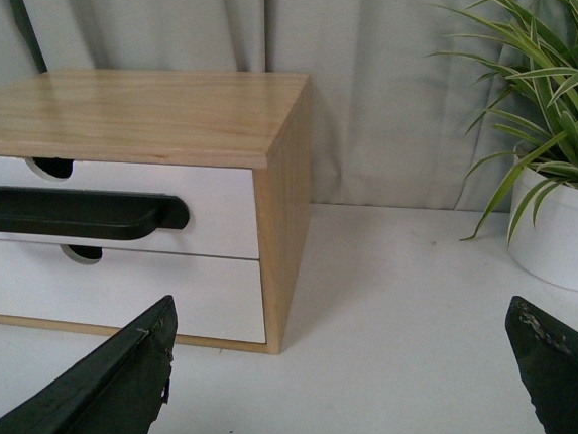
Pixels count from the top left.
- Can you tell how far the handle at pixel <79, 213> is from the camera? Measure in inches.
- 12.0 inches
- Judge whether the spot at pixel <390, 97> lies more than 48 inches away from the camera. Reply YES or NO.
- NO
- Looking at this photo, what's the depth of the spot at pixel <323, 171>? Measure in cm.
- 59.6 centimetres
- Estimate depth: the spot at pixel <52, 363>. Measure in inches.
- 15.2 inches
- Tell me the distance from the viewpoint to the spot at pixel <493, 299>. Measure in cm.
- 44.8 centimetres
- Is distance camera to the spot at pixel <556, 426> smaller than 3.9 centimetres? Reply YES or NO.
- NO
